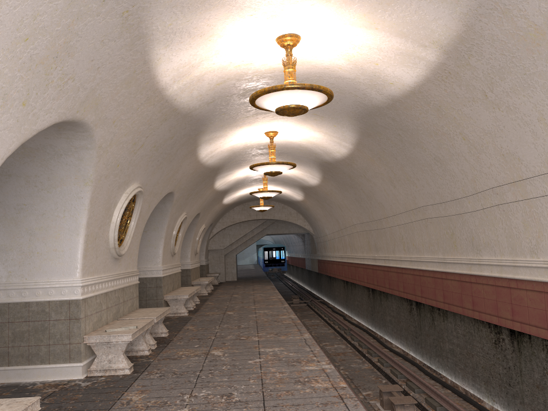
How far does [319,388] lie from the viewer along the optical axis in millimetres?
5410

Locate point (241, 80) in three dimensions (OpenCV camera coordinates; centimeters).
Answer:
(-47, -180, 731)

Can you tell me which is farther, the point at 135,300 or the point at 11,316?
the point at 135,300

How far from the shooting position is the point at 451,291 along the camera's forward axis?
8840mm

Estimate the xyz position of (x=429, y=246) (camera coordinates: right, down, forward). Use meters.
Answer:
(2.95, 0.78, 9.74)

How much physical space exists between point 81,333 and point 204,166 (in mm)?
6125

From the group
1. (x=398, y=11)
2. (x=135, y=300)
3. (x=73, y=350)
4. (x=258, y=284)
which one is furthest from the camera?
(x=258, y=284)

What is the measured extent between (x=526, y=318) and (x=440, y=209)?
8.84 feet

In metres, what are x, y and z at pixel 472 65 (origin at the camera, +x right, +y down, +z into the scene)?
(2.11, -1.49, 5.45)

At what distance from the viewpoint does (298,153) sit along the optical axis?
13044mm

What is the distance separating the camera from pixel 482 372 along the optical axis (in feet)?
26.2

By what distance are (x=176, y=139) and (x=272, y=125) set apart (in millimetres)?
2551

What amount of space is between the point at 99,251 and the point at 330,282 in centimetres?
1663

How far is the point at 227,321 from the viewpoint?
11001 mm

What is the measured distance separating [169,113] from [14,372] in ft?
12.7

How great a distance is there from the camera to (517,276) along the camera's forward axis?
259 inches

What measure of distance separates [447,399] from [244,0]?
6.15 metres

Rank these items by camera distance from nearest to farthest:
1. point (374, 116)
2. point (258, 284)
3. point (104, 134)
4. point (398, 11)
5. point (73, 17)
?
point (73, 17) < point (398, 11) < point (104, 134) < point (374, 116) < point (258, 284)

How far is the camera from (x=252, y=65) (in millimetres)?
6854

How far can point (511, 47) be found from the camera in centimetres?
481

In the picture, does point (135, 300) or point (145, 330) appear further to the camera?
point (135, 300)

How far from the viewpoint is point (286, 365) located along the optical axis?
656 centimetres

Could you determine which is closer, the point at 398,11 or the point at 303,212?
the point at 398,11
